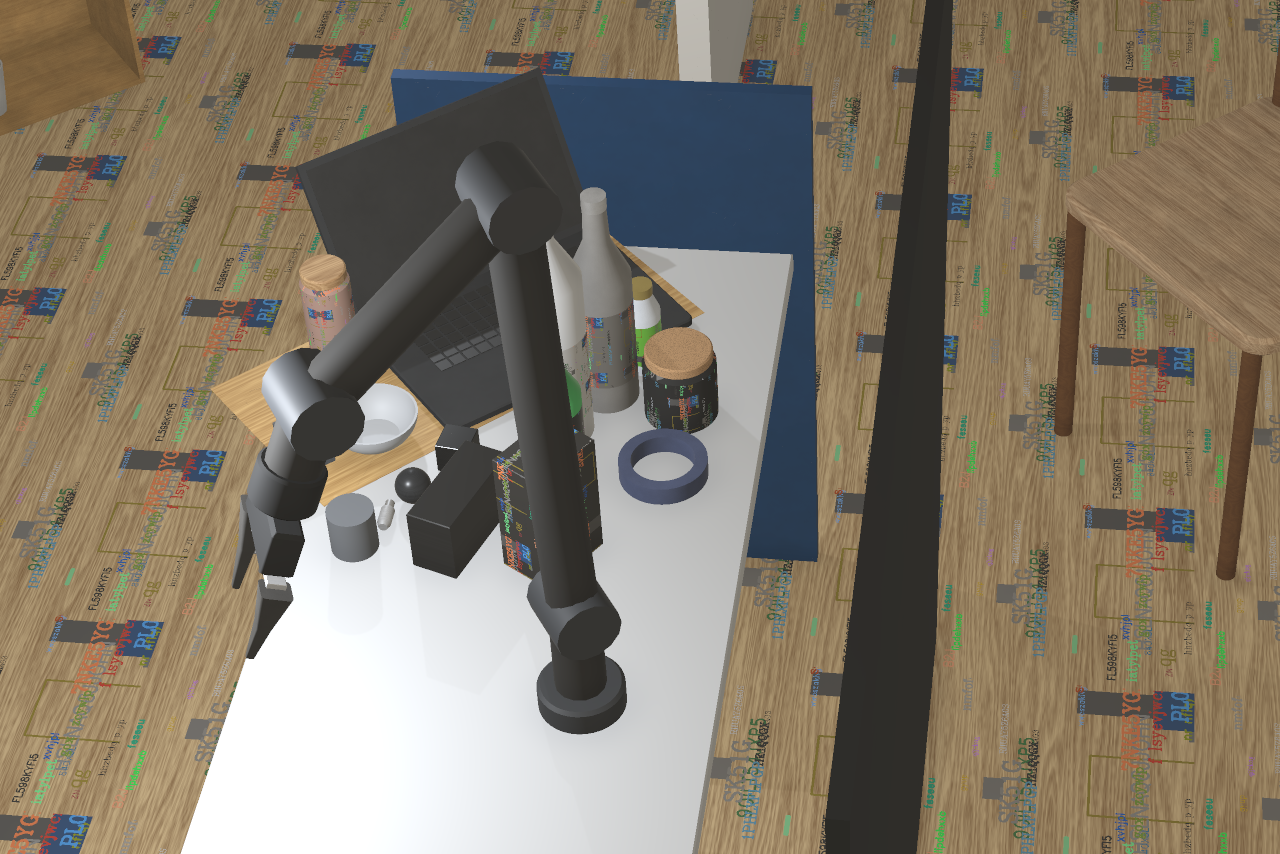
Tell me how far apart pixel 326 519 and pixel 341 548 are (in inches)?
1.49

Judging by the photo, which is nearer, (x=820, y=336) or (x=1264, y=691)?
(x=1264, y=691)

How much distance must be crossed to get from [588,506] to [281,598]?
601 millimetres

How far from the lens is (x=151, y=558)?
430.6 cm

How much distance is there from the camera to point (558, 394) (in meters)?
2.767

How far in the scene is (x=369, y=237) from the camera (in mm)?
3568

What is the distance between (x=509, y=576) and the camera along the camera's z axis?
127.92 inches

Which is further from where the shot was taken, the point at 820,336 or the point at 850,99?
the point at 850,99

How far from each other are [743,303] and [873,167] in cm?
140.6

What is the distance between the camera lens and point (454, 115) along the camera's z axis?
141.89 inches

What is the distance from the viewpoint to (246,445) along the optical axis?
14.714ft

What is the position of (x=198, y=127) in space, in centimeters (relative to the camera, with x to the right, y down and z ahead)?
(-79.1, -53.7, 512.7)

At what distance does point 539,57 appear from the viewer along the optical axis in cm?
523.6

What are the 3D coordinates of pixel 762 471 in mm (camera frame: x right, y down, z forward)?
(176, 64, 4121)

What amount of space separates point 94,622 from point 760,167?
123.5 cm

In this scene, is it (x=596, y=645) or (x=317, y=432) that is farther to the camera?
(x=596, y=645)

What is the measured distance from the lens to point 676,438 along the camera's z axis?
337.2 cm
